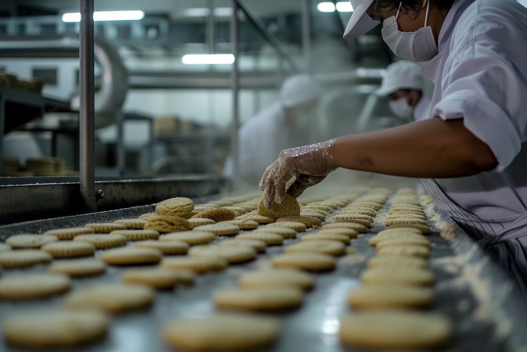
1. Check the length of the round cookie at (55, 329). Report lengths in centimeters.
It measures roughly 7.8 centimeters.
2. What's the depth to the biscuit at (259, 298) (centimeters)?
The biscuit at (259, 298) sits about 56.0 centimeters away.
3. The round cookie at (55, 329) is how far from the camera (centimeters)?
About 50.1 centimeters.
